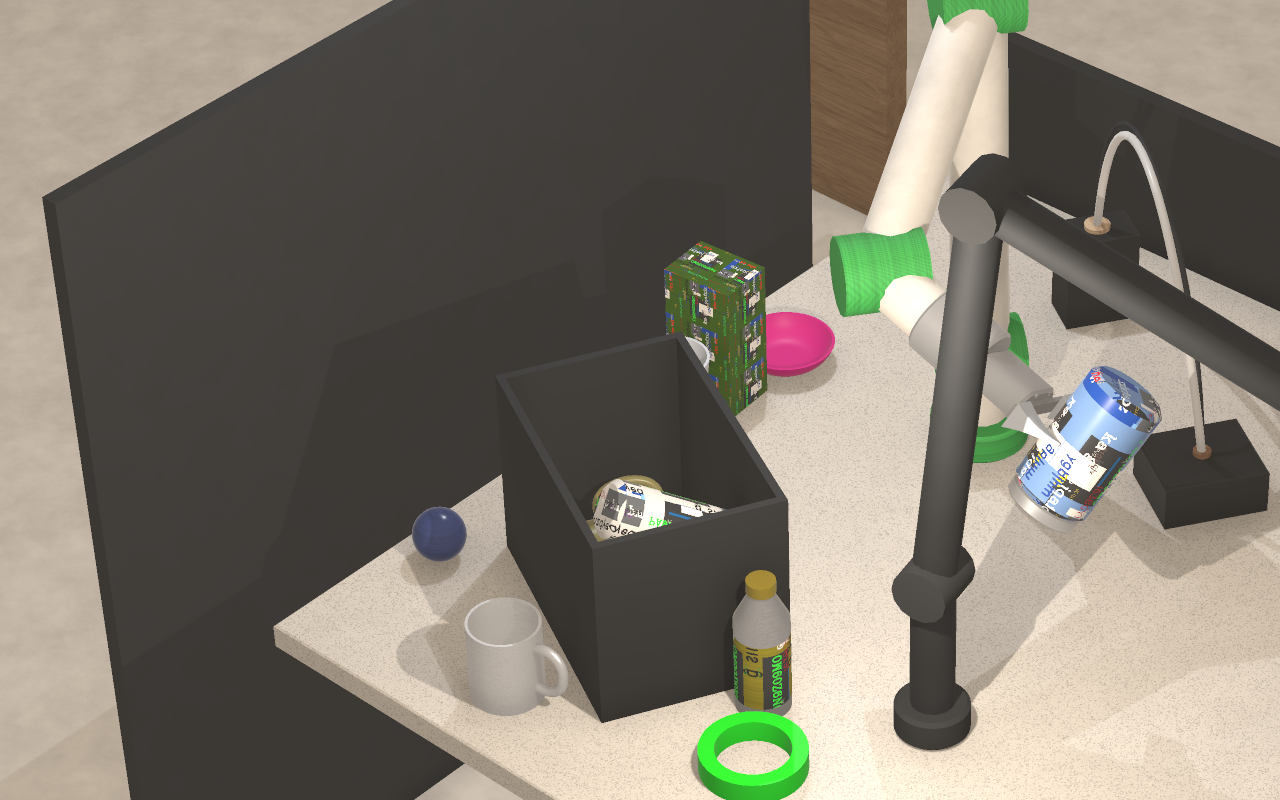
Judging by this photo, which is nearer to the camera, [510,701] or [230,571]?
[510,701]

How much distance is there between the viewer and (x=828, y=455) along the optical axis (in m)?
4.398

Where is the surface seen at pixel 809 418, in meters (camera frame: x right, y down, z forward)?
(0.183, 0.020, 4.452)

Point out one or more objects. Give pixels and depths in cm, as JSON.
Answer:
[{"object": "ball", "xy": [439, 534], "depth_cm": 424.0}, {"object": "bowl", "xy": [796, 343], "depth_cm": 455.4}]

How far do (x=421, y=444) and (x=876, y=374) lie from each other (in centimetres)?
54.4

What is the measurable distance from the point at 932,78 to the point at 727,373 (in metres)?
0.490

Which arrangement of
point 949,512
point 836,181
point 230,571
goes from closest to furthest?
point 949,512
point 230,571
point 836,181

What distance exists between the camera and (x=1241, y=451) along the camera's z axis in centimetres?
429.3

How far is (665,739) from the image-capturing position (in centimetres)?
404.4

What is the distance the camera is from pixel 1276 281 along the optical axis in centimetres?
456.0

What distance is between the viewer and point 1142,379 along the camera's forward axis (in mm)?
4487

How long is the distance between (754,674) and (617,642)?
138 mm

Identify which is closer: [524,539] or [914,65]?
[524,539]

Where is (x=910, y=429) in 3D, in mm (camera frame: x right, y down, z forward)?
(290, 32, 4430)

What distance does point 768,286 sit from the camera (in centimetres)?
509.2

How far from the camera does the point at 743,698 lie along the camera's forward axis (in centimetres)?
405.3

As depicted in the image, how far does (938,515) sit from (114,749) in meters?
1.547

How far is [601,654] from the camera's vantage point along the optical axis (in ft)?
13.172
